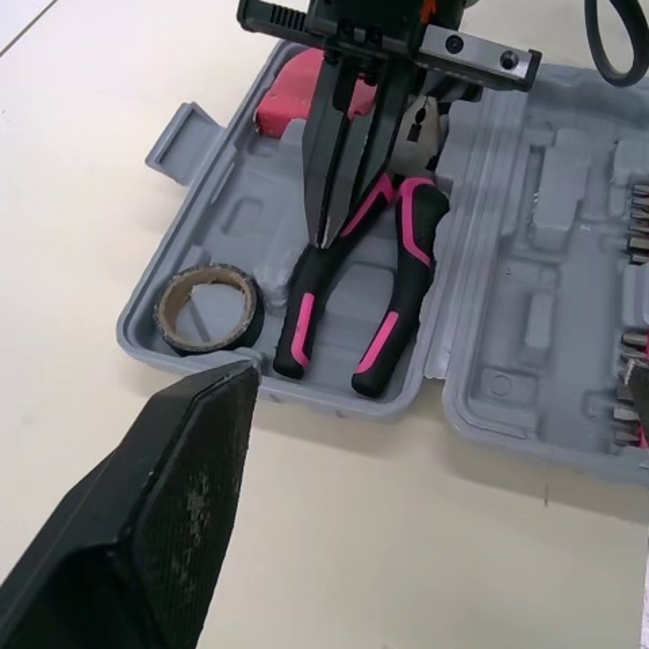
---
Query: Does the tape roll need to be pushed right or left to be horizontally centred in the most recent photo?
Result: right
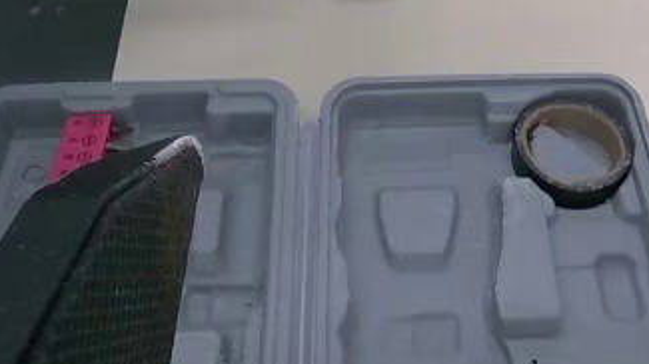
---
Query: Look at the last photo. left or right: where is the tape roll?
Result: right
